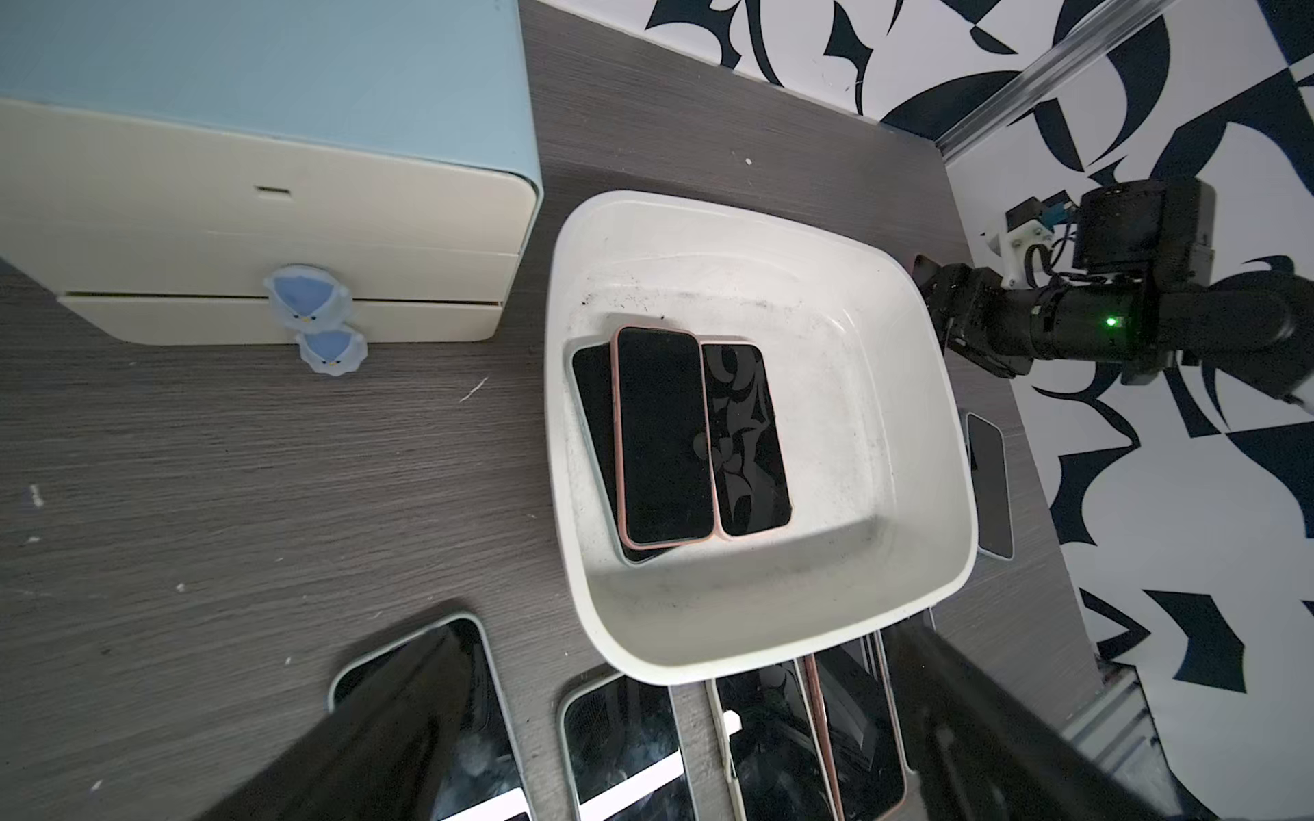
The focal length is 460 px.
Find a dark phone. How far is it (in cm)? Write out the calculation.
Location: (755, 508)
Opposite edges: (731, 344), (758, 531)
Apparent size = √((758 − 731)² + (531 − 344)²) = 189 px
Physical size ≈ 14.5 cm
Distance from the camera = focal length × physical size ÷ apparent size = 460 × 14.5 ÷ 189 = 35.3 cm
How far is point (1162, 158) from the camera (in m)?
0.526
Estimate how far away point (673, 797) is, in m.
0.290
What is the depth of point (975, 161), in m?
0.692
